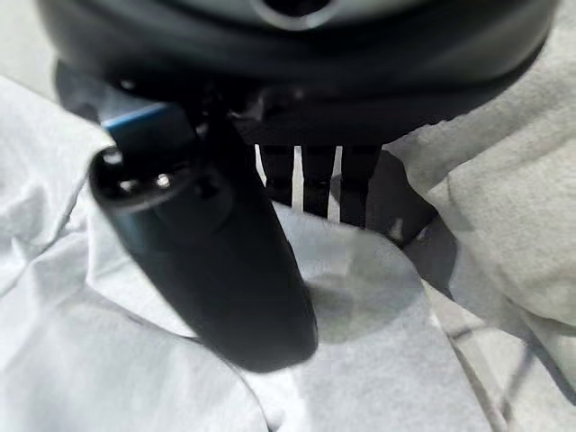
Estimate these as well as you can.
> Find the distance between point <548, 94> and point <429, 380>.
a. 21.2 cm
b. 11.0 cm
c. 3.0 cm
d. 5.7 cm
b
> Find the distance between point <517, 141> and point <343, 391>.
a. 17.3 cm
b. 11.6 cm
b
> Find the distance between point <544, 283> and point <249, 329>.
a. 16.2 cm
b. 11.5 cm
b
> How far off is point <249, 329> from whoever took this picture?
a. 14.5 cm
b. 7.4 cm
b
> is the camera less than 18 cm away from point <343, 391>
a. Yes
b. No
a
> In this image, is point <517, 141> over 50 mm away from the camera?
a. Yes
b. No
a
